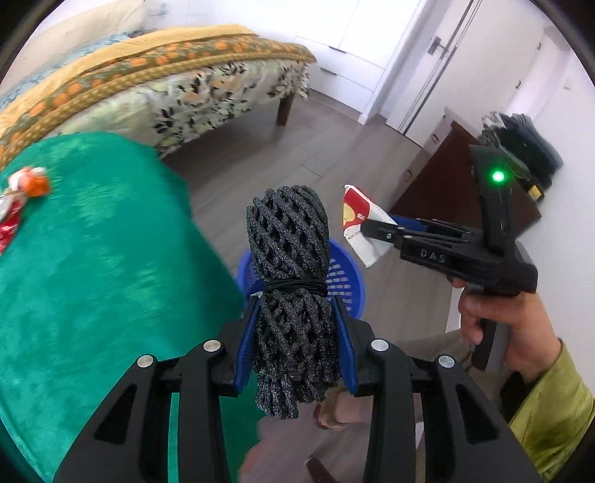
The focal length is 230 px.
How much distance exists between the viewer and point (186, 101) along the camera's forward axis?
0.51m

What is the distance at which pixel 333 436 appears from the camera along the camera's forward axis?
495mm

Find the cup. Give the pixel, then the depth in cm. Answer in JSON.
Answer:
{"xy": [359, 219], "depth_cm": 23.4}

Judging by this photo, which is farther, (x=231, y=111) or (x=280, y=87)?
(x=280, y=87)

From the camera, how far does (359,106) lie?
4.876 ft

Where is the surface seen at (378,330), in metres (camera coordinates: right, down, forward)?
(0.272, 0.276, 0.700)

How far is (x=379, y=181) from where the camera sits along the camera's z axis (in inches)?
45.22

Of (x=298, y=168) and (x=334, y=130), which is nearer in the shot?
(x=298, y=168)

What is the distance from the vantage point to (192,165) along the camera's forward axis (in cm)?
84.9

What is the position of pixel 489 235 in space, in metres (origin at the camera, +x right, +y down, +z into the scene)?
(0.139, -0.010, 0.121)

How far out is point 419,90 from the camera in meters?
1.35

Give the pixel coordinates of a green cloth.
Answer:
(93, 279)

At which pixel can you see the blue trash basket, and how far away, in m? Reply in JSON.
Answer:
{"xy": [344, 273], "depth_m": 0.502}

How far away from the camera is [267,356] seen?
0.294 ft

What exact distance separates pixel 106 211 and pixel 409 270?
3.217 ft

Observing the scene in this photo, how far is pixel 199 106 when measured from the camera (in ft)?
1.86

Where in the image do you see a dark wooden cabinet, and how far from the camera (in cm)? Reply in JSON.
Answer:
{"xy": [457, 186], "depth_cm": 64.2}

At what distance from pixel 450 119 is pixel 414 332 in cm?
80.0

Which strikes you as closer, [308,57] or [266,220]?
[266,220]

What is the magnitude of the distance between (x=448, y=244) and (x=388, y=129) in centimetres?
193.9

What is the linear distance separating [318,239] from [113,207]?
0.20m
